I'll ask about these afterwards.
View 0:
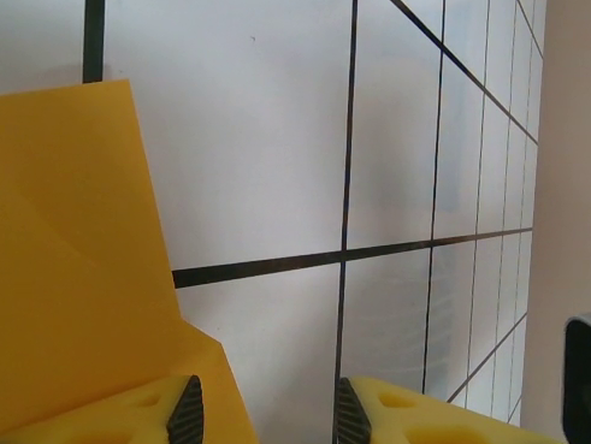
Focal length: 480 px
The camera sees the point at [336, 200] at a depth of 6.3 in.
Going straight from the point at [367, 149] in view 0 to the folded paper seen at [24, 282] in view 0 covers 5.2 in.
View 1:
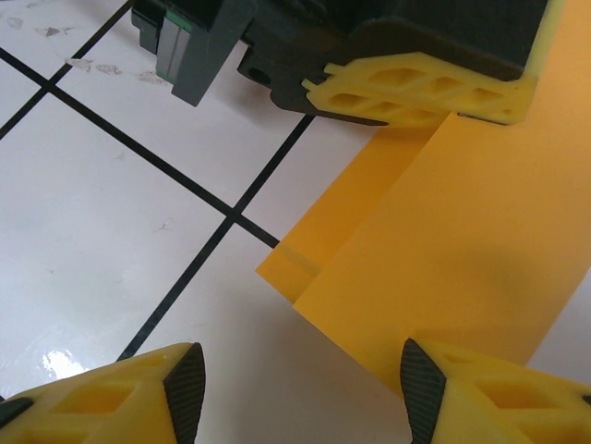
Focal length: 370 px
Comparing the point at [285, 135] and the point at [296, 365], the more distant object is the point at [285, 135].
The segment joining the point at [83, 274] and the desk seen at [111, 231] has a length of 0.7 in.
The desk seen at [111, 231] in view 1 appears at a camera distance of 5.5 in.
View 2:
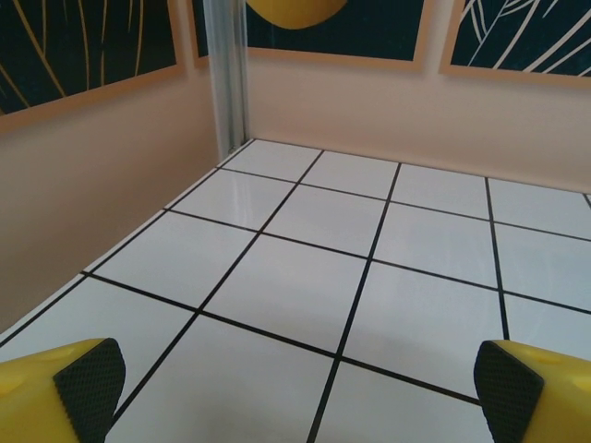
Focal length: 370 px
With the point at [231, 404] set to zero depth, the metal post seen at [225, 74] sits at 10.9 in.
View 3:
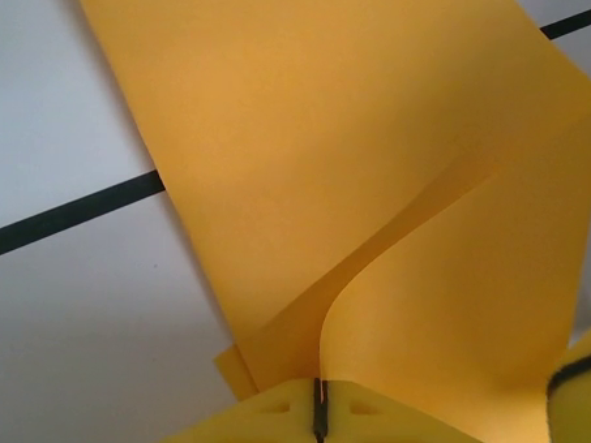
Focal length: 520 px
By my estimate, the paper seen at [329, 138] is 4.0 in from the camera.
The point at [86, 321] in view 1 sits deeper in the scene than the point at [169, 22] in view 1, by 2.3 in.
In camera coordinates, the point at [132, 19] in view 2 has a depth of 13.8 in.
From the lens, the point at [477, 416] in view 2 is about 7.8 in away.
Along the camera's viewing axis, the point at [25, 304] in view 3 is 3.3 in out.
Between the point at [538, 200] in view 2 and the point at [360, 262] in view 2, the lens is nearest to the point at [360, 262] in view 2.
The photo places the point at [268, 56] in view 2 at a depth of 19.2 in.
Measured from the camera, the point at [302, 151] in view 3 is 3.9 in away.
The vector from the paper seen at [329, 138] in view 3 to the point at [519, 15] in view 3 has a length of 2.6 in.
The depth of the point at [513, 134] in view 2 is 16.8 in.
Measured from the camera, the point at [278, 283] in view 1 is 5.3 in away.
